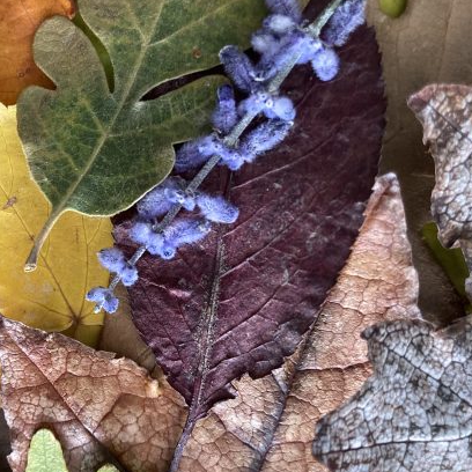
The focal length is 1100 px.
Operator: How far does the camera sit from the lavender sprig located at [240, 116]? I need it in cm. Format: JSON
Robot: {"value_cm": 17.8}
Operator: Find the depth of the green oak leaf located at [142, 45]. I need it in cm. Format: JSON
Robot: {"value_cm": 18.5}
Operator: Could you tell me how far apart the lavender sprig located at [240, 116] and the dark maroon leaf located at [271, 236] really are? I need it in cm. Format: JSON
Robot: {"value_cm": 2.1}
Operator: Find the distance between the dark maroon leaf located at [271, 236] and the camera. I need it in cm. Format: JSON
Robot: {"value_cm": 18.1}
